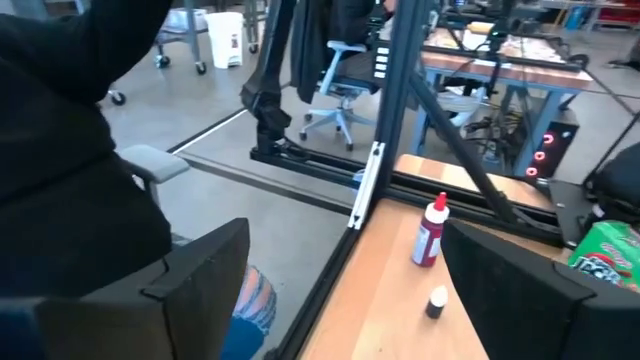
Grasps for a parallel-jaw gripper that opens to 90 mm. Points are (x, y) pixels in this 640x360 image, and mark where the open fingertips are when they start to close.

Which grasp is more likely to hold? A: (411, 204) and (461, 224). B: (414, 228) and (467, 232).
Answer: A

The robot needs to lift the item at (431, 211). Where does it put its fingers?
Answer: [[418, 210], [453, 221]]

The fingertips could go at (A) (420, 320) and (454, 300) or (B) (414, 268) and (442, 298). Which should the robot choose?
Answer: A

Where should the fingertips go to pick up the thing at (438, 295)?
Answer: [[419, 299], [451, 315]]

